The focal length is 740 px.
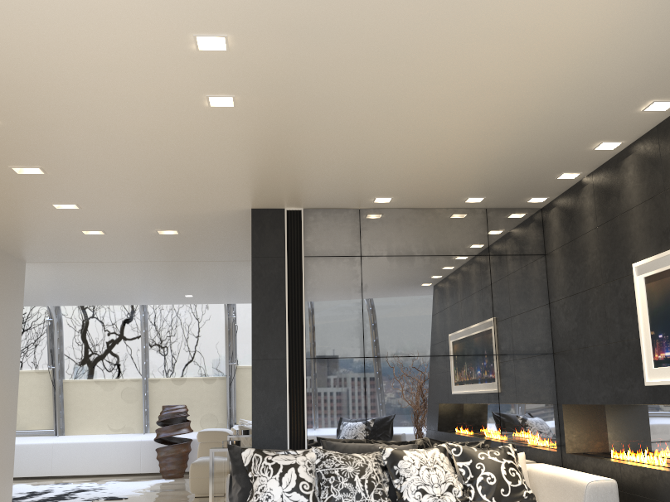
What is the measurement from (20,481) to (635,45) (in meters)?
12.4

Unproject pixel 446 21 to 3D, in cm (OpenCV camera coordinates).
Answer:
(50, -104, 331)

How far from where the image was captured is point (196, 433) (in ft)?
44.3

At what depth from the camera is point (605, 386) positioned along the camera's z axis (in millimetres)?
5384

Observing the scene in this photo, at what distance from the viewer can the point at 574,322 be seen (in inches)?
234

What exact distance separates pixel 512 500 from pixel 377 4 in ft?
12.5

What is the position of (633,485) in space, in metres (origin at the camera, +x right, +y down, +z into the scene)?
(2.03, 1.59, 4.97)

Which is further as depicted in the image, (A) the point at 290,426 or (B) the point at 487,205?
(B) the point at 487,205

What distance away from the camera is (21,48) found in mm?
3470

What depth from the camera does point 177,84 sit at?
3.91 meters

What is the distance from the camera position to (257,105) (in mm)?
4201

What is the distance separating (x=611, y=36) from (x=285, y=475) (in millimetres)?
3533

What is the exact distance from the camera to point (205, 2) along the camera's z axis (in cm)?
311

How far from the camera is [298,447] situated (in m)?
6.05

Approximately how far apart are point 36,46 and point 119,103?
2.34 feet

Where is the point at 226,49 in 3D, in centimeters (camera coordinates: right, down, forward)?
(-52, -96, 352)

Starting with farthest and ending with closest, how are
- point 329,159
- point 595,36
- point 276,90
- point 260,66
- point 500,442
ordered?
point 500,442 → point 329,159 → point 276,90 → point 260,66 → point 595,36

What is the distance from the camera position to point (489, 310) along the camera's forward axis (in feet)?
21.0

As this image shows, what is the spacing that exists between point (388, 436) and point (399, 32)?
3.73 metres

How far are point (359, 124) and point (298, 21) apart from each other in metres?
1.31

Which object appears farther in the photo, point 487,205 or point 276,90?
point 487,205

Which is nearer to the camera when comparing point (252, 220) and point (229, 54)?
point (229, 54)

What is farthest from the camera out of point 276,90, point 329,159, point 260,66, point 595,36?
point 329,159
